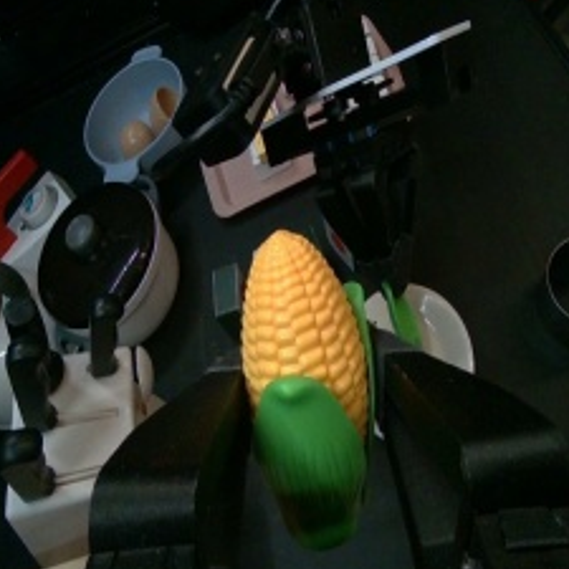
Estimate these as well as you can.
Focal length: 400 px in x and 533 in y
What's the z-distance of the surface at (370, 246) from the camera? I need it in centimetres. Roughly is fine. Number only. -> 21
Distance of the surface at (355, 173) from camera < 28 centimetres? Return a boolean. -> true
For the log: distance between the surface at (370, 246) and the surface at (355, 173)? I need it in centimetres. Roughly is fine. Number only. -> 3
